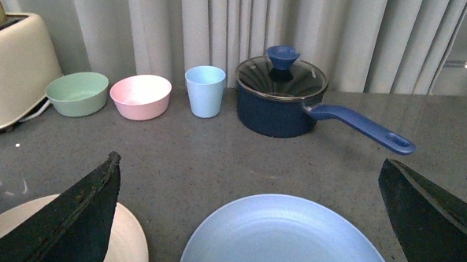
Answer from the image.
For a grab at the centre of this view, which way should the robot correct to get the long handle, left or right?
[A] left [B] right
[B] right
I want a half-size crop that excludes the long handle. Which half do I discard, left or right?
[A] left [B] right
[B] right
